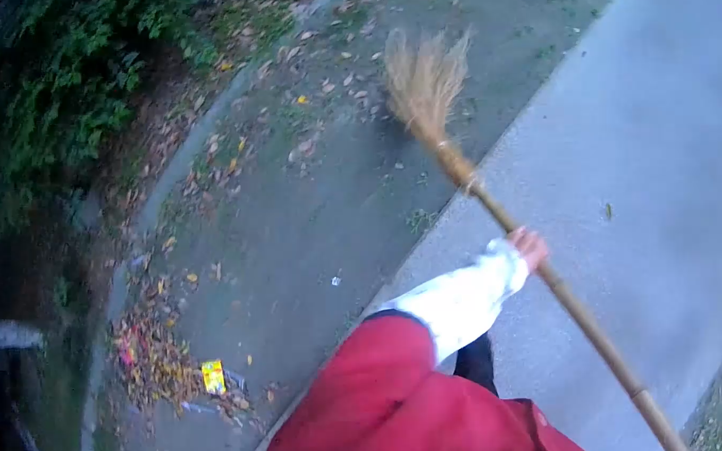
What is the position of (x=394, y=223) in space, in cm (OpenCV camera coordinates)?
(13.6, -0.8, 133.3)

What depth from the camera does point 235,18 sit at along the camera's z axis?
142.3cm

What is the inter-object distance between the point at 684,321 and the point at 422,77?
1.985 m

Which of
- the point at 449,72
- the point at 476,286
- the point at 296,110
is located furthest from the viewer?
the point at 296,110

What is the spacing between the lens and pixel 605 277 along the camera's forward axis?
1122 millimetres

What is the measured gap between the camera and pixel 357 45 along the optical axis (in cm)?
140.9

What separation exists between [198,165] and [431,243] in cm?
116.3

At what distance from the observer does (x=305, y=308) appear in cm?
139.1

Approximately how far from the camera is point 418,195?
1330mm

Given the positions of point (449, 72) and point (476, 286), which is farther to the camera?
point (449, 72)

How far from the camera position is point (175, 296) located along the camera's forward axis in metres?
1.468

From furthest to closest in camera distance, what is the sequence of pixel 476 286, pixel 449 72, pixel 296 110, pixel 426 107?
1. pixel 296 110
2. pixel 449 72
3. pixel 426 107
4. pixel 476 286

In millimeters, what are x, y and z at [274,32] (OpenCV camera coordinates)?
(-490, -975, 1433)

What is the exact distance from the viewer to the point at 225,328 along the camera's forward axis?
56.56 inches

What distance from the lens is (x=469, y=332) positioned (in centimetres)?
41.6

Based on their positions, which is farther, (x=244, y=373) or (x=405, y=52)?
(x=244, y=373)

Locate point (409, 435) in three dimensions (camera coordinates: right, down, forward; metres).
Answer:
(0.028, 0.149, 0.196)

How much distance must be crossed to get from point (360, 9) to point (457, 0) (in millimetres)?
519

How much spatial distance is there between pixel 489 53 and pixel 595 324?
1.393m

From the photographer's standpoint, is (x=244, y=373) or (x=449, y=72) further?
(x=244, y=373)

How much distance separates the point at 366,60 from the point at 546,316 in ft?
4.732

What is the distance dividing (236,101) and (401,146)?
84.0 cm

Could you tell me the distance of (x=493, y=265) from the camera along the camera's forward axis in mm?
452
